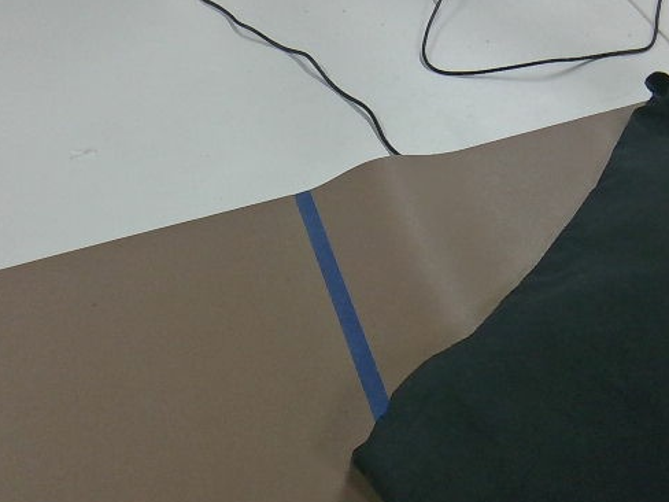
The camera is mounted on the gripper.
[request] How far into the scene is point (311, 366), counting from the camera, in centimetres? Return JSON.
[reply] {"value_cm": 32.4}
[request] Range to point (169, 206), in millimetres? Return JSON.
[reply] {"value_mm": 529}
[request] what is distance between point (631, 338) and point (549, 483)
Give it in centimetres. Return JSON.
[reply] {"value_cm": 8.9}
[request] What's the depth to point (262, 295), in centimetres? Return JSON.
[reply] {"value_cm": 35.1}
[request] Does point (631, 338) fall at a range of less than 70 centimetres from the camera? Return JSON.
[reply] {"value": true}
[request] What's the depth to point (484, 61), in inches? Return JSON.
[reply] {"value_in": 24.4}
